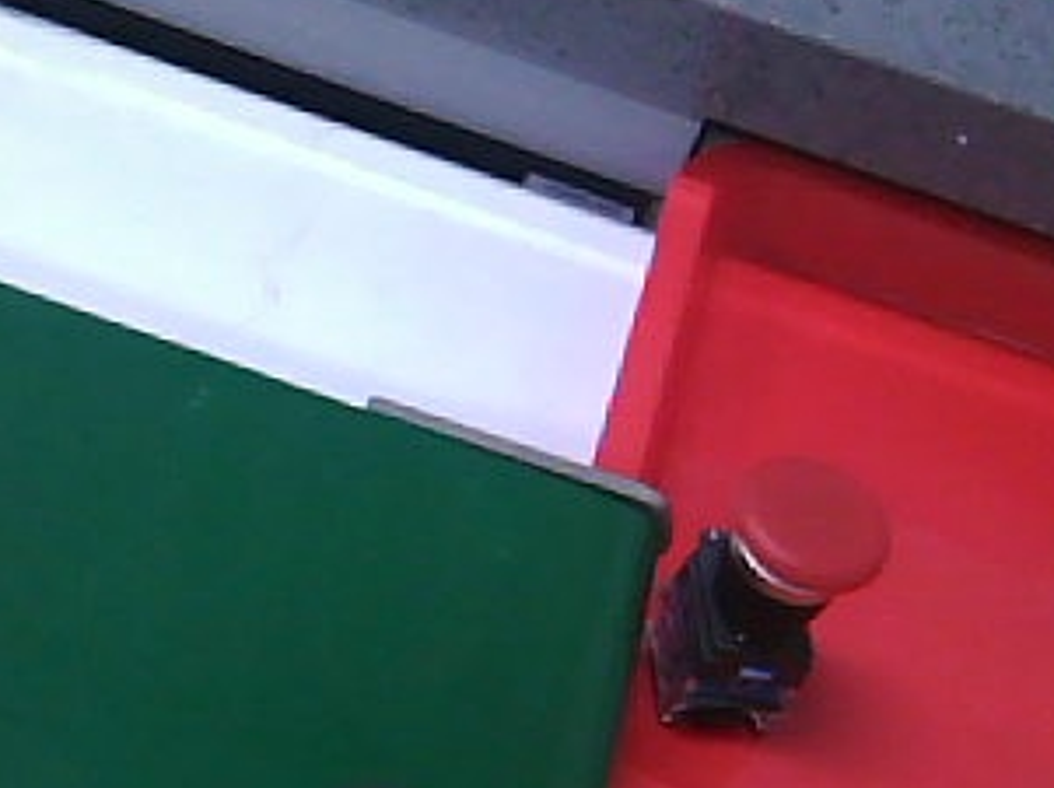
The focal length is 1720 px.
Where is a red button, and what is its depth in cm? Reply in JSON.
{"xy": [807, 523], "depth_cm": 40.7}
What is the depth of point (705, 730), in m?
0.459
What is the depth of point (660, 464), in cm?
50.9
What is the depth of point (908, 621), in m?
0.496
